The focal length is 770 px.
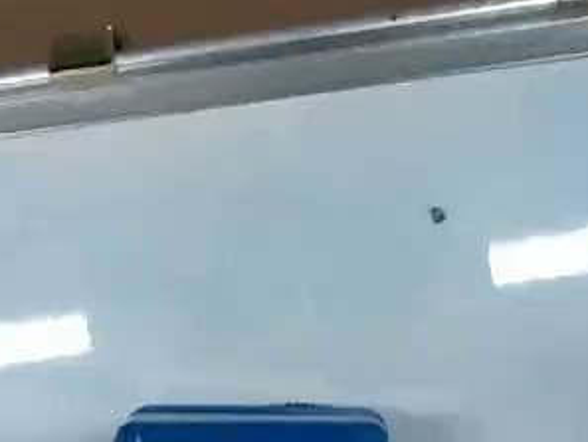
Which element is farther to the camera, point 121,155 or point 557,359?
point 121,155

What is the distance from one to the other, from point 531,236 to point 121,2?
0.396 feet

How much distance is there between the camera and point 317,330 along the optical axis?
175 millimetres

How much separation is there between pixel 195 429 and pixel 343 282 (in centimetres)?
5.6

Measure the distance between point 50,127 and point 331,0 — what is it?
0.253 feet

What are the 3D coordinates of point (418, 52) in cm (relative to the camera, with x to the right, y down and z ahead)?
(2.9, -3.9, 18.2)

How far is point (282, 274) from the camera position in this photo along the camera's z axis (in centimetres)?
17.9

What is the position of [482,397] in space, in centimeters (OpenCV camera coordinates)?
(4.2, 3.9, 16.7)

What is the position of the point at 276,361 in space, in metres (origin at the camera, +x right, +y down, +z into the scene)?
(-0.004, 0.033, 0.175)

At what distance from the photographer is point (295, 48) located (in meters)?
0.18

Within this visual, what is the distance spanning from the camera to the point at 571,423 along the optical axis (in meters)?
0.16

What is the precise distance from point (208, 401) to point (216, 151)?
0.06 meters

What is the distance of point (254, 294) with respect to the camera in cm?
17.9

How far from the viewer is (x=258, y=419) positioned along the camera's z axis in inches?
5.36

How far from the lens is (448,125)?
180mm

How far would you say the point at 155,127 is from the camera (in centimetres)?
19.0

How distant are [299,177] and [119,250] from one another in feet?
0.15

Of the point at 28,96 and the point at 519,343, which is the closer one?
the point at 519,343

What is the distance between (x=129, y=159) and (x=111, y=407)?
6.0cm

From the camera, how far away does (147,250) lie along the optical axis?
0.18 meters
